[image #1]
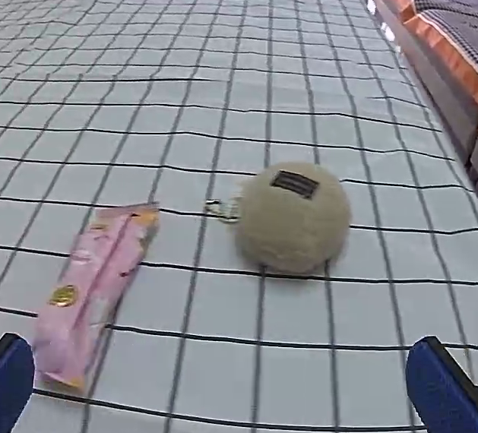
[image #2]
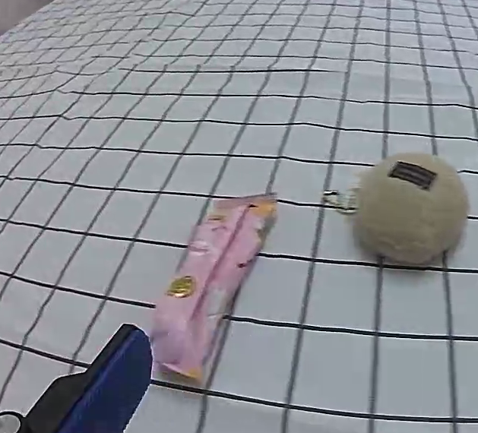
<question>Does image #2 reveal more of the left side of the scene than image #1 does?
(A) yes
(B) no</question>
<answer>A</answer>
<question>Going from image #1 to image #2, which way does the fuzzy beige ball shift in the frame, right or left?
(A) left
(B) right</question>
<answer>B</answer>
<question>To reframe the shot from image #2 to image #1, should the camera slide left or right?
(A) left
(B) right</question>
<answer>B</answer>
